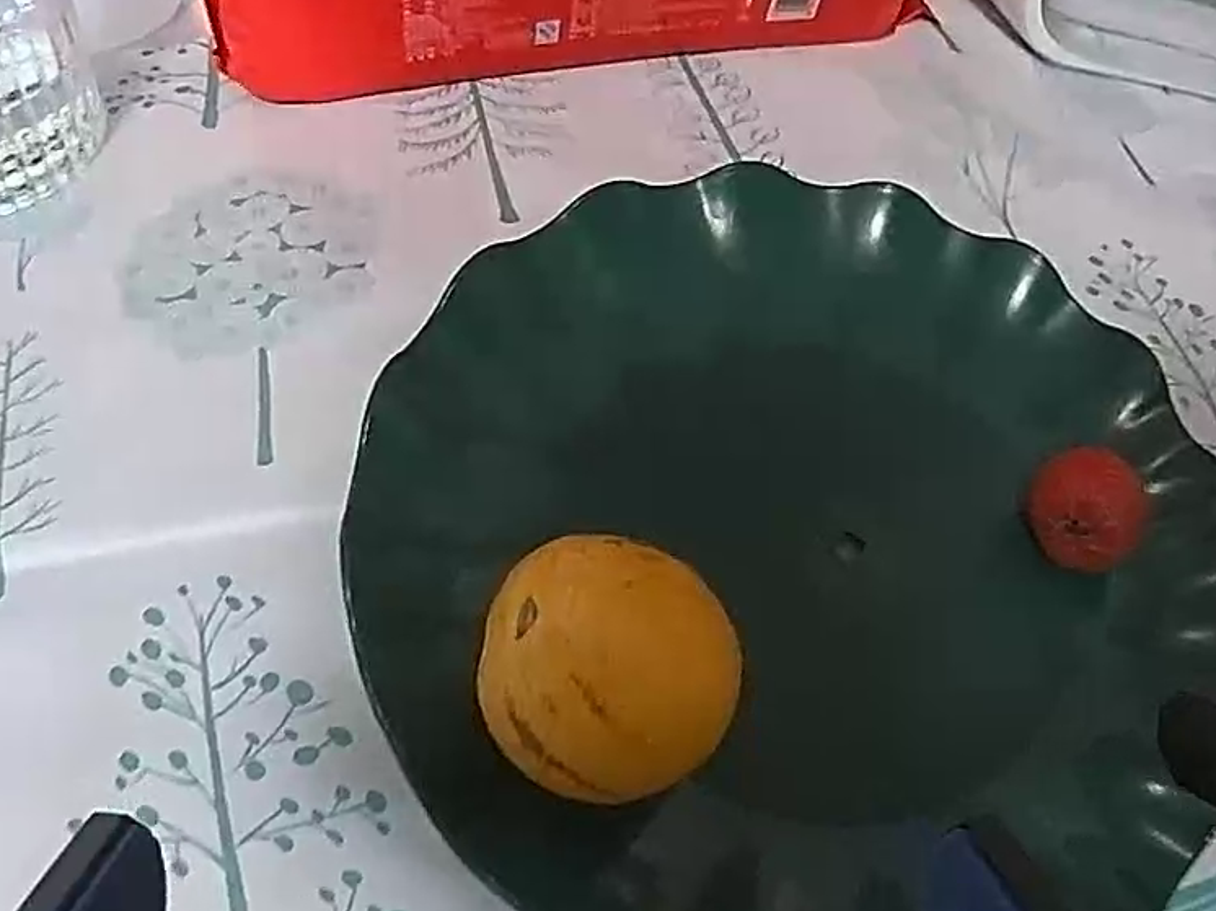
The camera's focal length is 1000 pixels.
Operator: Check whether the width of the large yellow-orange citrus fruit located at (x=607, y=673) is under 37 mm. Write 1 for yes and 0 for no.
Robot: 0
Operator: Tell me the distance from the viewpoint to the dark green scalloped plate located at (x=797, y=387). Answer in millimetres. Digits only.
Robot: 271
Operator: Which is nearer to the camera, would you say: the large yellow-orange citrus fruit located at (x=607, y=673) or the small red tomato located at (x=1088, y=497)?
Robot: large yellow-orange citrus fruit
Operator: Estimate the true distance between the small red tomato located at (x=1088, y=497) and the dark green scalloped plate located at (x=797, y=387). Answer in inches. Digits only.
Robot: 3.4
